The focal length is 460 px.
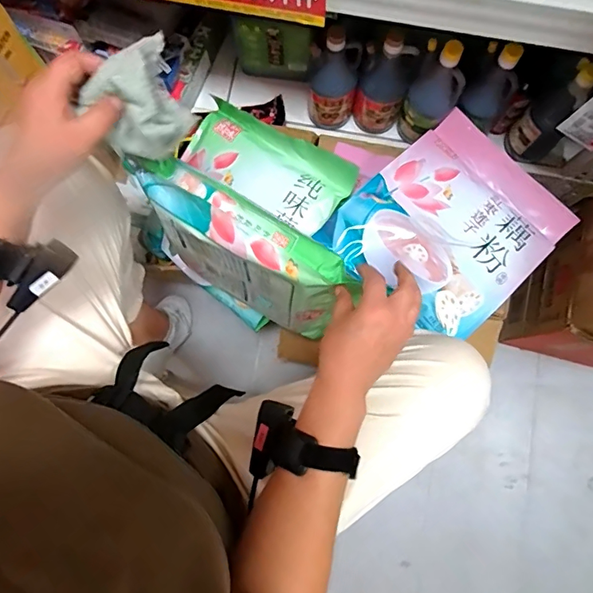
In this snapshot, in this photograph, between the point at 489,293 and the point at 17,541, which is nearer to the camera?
the point at 17,541

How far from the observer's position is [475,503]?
915 mm

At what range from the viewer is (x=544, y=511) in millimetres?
884

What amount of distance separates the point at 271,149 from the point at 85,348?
0.425 metres

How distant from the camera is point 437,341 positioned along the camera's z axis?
0.557m

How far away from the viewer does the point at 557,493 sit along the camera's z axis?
0.891 meters

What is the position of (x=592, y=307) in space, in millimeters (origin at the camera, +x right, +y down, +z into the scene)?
(432, 16, 652)

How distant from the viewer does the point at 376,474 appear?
508 millimetres

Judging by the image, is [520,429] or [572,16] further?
[520,429]

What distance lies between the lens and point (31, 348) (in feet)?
1.650

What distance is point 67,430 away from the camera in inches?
11.92

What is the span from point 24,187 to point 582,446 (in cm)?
103.5

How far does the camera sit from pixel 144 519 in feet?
0.890

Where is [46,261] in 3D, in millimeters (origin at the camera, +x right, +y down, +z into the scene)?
(-227, -32, 421)

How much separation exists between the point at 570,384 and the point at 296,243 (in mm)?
740

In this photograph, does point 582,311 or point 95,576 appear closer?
point 95,576

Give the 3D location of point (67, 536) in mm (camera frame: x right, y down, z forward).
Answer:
(-118, 123, 238)

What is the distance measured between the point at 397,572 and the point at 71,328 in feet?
2.502

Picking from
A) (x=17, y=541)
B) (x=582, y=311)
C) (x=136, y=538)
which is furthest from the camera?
(x=582, y=311)

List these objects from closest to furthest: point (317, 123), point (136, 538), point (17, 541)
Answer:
point (17, 541), point (136, 538), point (317, 123)

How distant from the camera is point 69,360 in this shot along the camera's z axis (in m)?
0.526

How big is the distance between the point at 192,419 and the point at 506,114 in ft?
2.371
